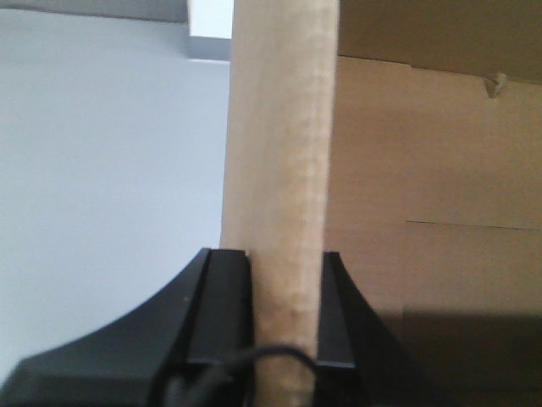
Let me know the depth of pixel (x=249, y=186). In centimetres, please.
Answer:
Roughly 11.9 centimetres
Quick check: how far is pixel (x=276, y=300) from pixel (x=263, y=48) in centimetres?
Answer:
Roughly 6.7 centimetres
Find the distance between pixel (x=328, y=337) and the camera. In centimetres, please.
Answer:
Roughly 7.5 centimetres
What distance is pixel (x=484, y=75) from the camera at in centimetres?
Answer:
Roughly 43.5 centimetres
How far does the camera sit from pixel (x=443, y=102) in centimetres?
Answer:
Roughly 39.8 centimetres
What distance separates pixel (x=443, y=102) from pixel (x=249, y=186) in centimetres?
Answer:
Roughly 33.9 centimetres
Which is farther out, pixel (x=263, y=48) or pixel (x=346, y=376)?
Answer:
Pixel (x=263, y=48)
